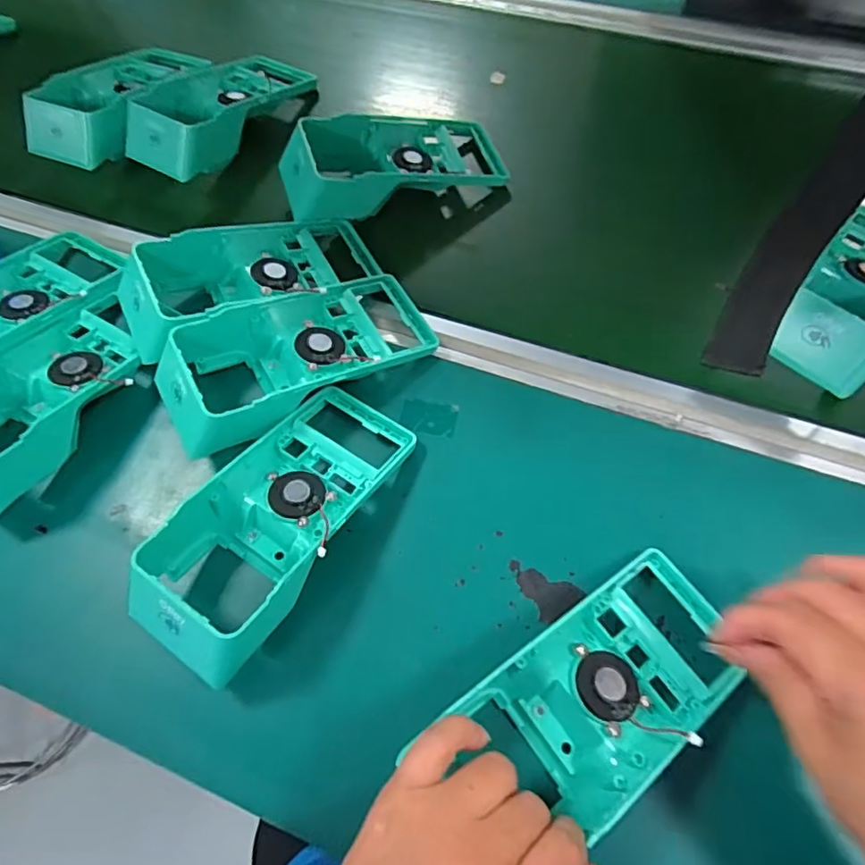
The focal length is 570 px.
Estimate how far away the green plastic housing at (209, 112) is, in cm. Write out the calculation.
Edges: (124, 147), (316, 86)
Real size ≈ 19.0 cm
Apparent size = sqrt((316 - 124)^2 + (147 - 86)^2) = 201 px
Depth = focal length * real size / apparent size = 570 * 19.0 / 201 = 53.9 cm
